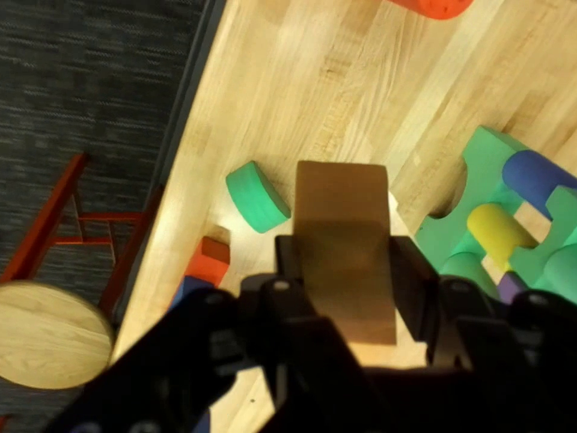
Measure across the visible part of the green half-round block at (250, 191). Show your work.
Physical span ≈ 7.4 cm
Endpoints: (235, 170), (276, 226)
Apparent span = √((276 - 235)² + (226 - 170)²) = 69 px
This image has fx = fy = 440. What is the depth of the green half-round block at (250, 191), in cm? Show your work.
Depth = focal length · physical span / apparent span = 440 · 7.4 / 69 = 47.2 cm
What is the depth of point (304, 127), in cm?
46.2
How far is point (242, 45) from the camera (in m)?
0.416
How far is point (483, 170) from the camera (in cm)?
44.8
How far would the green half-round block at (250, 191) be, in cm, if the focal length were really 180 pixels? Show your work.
Depth = focal length · physical span / apparent span = 180 · 7.4 / 69 = 19.3 cm
